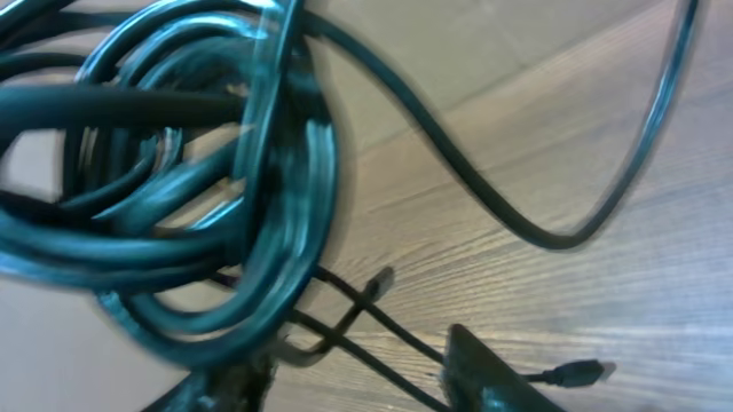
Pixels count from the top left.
Prompt: Tell me the distance from the viewpoint to the small black plug at [578, 370]. A rough figure will do. Write numbers in words.
Response: Three hundred three millimetres.

Prompt: Guess how far the surface at [678, 123] is from the lens. A rough figure will do. Write numbers in words.
Response: Three hundred forty-two millimetres.

Prompt: how far between the surface at [678, 123] and the small black plug at [578, 370]
A rough figure will do. Write numbers in words.
Response: Two hundred forty-five millimetres.

Prompt: how about the surface at [62, 372], is it farther than 430 millimetres from the camera
Response: Yes.

Prompt: Which is closer to the camera if you compare the surface at [225, 375] and the surface at [719, 222]?
Response: The surface at [225, 375].

Prompt: Estimate depth: the surface at [596, 219]. A rough figure will do. Write numbers in words.
Response: Three hundred fifty-four millimetres.

Prompt: Please tell me the depth of the surface at [369, 343] as seen from the camera. A rough figure will do. Write numbers in words.
Response: Four hundred eighty-nine millimetres.

